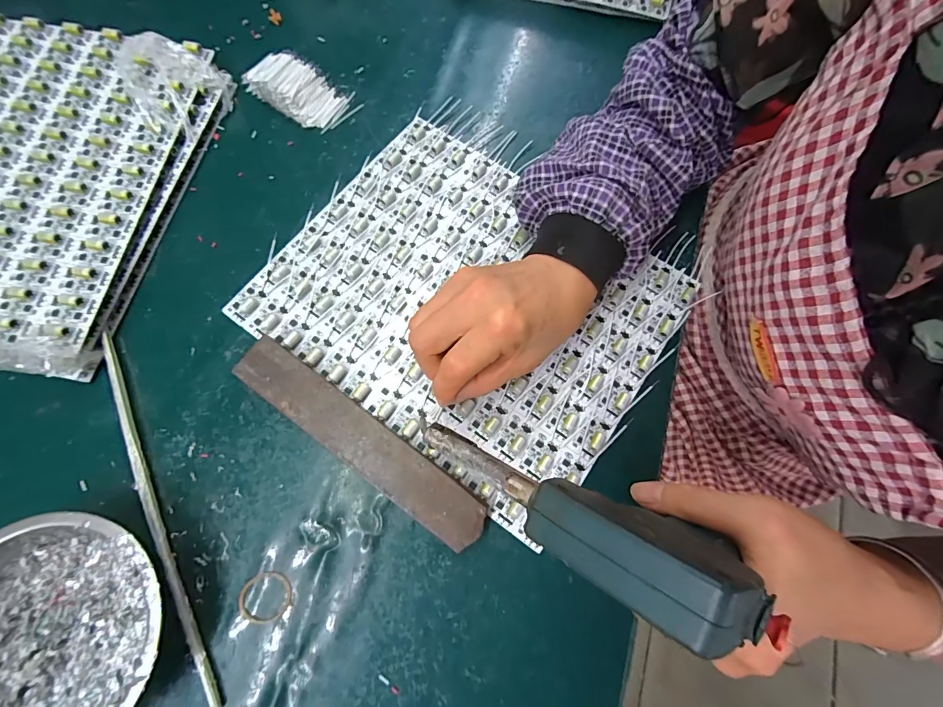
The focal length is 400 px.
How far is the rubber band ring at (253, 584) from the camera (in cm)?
24.9
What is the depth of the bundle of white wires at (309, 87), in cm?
37.0
